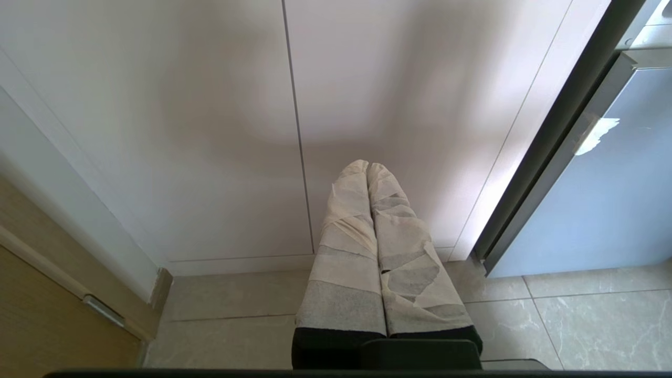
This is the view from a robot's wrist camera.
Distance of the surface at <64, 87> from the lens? about 59.1 cm
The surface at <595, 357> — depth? about 101.6 cm
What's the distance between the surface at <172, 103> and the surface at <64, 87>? about 17.3 cm
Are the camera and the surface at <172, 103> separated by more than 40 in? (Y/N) N
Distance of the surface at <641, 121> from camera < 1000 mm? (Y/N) Y
